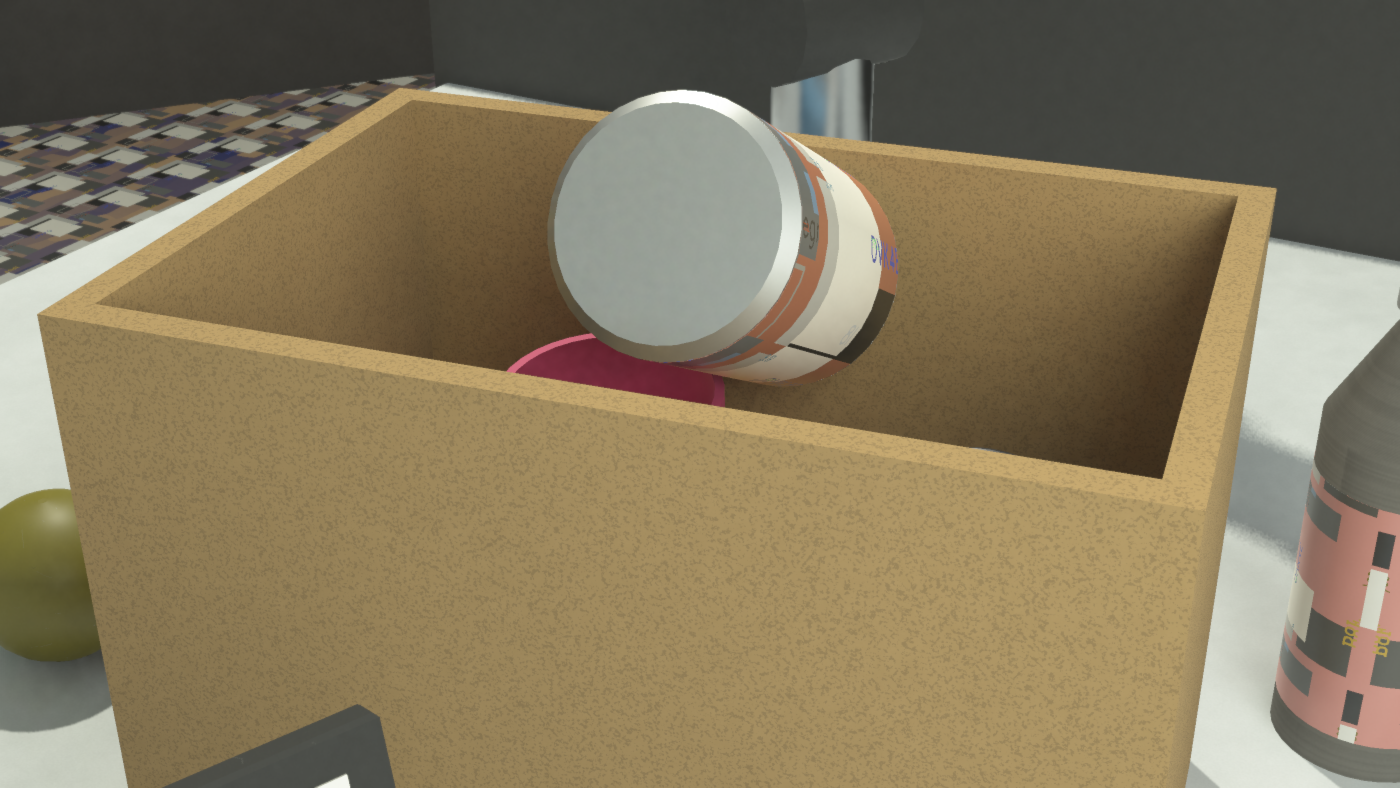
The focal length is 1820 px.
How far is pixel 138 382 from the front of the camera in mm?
477

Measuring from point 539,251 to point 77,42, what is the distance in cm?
340.9

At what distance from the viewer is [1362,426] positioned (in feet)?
1.967

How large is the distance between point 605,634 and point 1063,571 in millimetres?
120

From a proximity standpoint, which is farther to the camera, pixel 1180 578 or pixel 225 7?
pixel 225 7

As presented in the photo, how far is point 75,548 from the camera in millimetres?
680

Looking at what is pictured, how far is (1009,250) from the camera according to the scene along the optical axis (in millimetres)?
582

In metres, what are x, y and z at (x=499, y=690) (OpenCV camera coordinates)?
(-0.053, 0.078, 0.481)

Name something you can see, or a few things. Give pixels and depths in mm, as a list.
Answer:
- can (719,244): 483 mm

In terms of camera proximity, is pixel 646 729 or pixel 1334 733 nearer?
pixel 646 729

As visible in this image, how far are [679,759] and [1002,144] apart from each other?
75.0 centimetres

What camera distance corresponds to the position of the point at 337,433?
46.1 centimetres

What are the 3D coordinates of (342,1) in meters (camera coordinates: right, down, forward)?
(-0.772, -0.847, 3.926)

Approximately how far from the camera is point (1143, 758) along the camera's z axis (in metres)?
0.421

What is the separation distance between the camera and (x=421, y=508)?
46.3 centimetres

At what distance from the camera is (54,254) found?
10.414 ft

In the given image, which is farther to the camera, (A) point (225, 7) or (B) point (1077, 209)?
(A) point (225, 7)

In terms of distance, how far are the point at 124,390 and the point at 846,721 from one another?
20.7 cm
